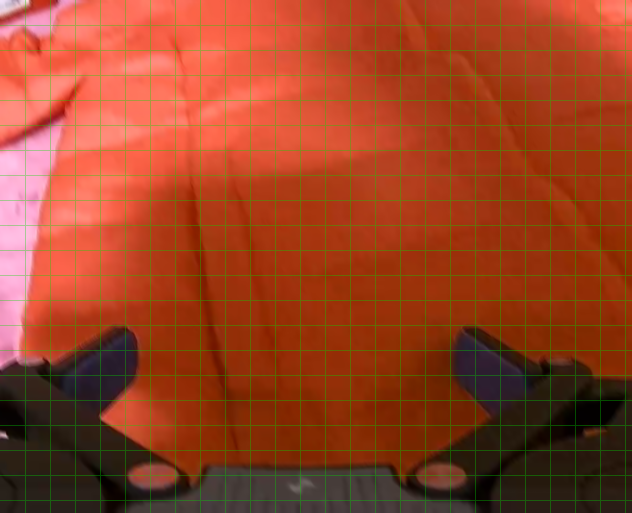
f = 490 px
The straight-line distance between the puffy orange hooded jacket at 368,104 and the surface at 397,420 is 0.155 metres.
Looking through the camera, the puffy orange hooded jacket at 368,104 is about 0.236 metres away.
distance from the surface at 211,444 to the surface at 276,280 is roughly 0.065 metres
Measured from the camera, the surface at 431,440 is 0.144 metres away.
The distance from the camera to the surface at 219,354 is 0.165 metres.
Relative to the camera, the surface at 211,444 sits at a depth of 0.145 metres.
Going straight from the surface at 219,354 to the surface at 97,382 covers 0.061 metres.
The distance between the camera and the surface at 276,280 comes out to 0.182 metres.
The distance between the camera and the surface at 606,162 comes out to 0.206 metres.
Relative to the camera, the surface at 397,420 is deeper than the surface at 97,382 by 0.042 metres.
